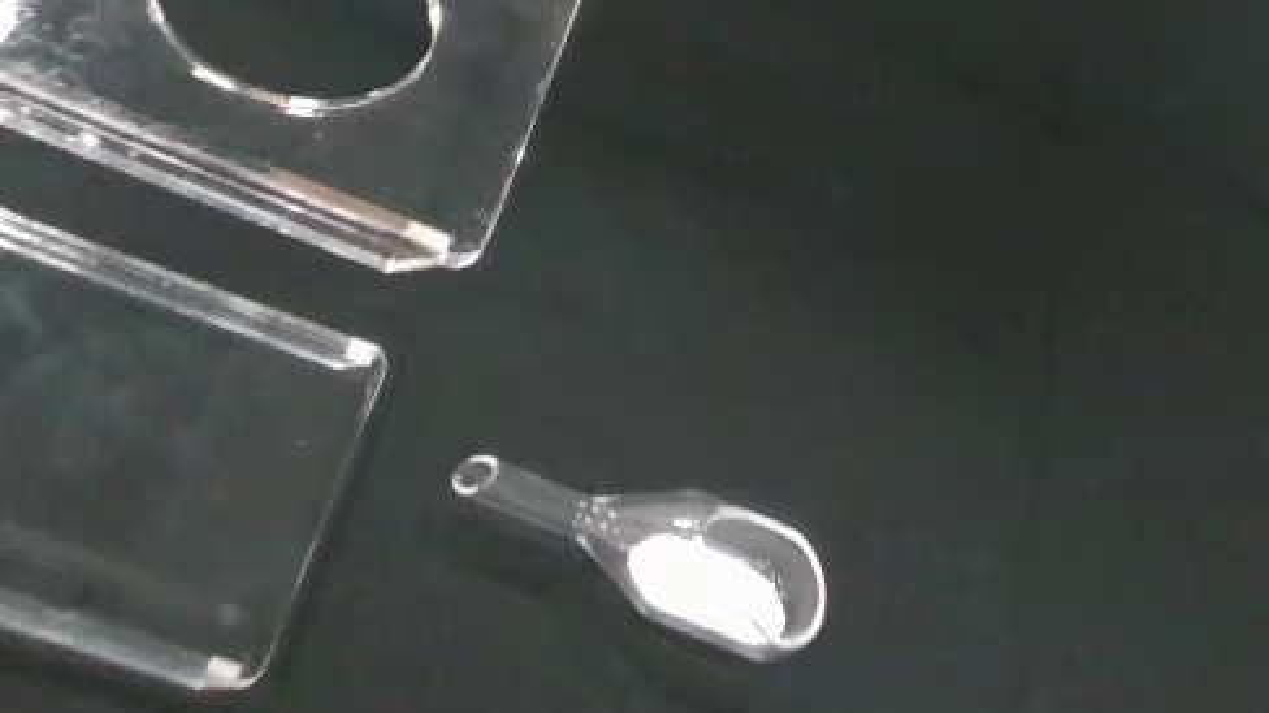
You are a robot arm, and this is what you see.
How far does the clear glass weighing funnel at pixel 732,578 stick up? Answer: Approx. 0.7in.
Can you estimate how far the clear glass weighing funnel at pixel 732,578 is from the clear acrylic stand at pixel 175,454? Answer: Approx. 5.7in.
